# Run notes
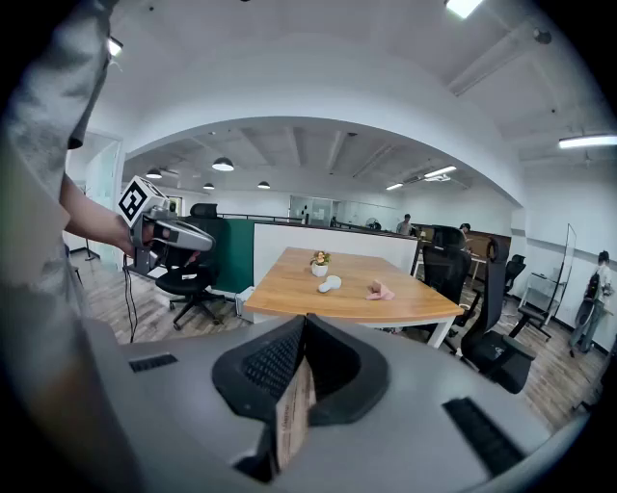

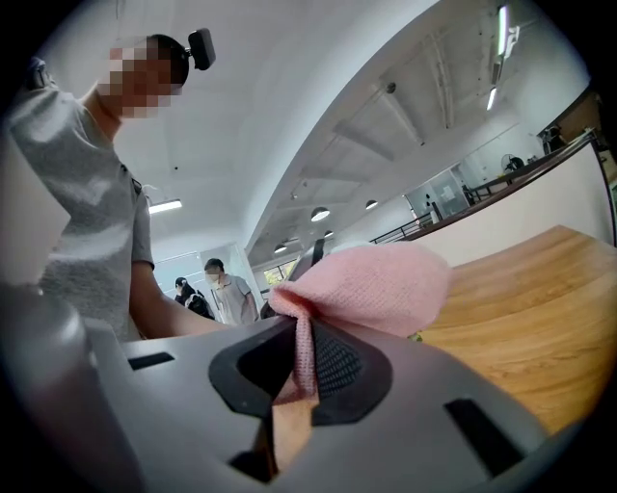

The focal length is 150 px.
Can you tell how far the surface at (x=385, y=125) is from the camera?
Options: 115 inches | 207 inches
115 inches
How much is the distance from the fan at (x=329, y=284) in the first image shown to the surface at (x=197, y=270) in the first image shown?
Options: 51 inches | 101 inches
51 inches
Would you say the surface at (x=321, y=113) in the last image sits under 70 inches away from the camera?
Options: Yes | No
Yes
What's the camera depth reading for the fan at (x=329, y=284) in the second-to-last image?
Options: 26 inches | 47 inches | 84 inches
26 inches
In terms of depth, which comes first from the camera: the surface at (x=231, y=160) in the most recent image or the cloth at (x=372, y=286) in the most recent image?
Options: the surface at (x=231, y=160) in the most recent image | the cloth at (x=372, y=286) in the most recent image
the cloth at (x=372, y=286) in the most recent image
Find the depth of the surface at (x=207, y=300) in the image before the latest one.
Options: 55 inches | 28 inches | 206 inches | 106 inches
55 inches
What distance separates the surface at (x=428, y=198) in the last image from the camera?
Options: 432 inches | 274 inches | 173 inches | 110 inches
173 inches
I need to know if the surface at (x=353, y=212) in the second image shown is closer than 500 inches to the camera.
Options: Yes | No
Yes
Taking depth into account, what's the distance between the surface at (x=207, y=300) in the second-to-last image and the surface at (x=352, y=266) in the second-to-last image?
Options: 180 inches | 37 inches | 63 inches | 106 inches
63 inches
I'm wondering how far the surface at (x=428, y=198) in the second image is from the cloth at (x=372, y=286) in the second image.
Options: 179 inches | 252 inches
252 inches
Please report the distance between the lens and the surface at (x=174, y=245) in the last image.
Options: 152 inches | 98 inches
98 inches
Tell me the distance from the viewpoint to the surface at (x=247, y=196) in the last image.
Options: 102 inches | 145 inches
102 inches
